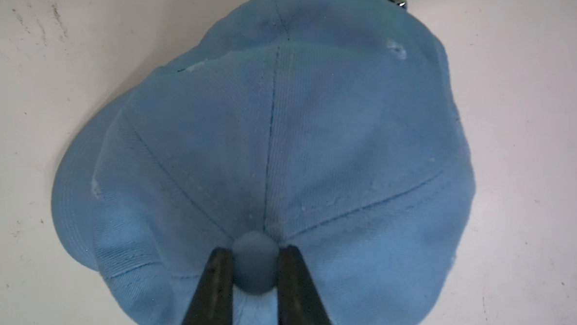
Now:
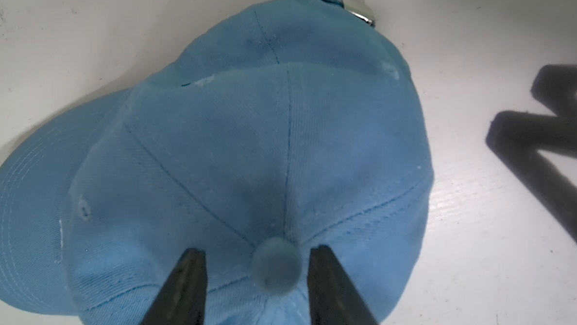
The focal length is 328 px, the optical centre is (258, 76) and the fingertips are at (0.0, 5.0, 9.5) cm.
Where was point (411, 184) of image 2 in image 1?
[423, 178]
